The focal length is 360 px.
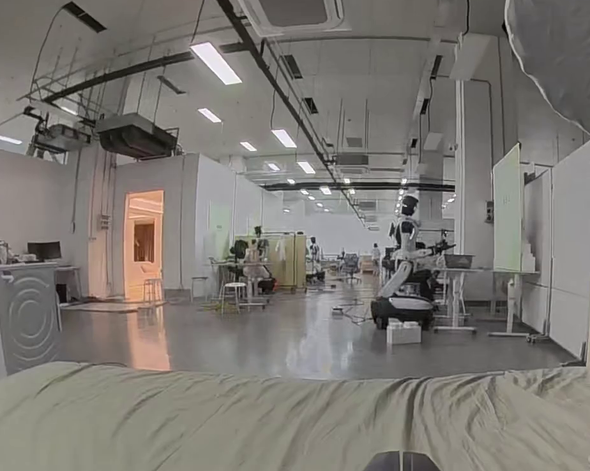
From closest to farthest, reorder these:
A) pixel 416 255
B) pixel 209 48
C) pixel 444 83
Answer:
pixel 416 255
pixel 209 48
pixel 444 83

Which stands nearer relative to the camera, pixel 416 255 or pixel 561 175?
pixel 561 175

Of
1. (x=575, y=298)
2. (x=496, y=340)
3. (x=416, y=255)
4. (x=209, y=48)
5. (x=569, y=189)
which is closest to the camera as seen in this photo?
(x=575, y=298)

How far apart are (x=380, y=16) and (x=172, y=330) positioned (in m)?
5.577

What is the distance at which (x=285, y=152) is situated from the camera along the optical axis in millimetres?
8185

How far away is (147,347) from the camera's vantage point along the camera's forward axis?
365.7 centimetres

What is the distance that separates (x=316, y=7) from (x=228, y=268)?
15.423 ft

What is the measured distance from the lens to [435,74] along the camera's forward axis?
6153 millimetres

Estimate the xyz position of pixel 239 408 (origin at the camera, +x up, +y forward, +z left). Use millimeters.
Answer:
(-392, 790, 149)

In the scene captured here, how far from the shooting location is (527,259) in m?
3.172

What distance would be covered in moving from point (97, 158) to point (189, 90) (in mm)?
2329

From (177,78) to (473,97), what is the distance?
5618 mm

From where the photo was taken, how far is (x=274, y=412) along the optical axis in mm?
759

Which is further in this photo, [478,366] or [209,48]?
[209,48]

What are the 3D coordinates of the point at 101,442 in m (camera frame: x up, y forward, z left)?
(-0.377, 0.604, 0.421)

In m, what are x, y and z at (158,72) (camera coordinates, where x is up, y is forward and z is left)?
(3.244, 6.719, 2.871)

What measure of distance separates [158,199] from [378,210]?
4.573m

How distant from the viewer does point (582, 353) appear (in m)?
1.954

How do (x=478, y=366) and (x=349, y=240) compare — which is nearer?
(x=478, y=366)

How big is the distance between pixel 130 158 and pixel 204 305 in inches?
154.99

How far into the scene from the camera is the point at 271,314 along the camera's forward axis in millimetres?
5294

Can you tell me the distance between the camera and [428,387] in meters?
0.840

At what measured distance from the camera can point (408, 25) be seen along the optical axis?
5.354 metres
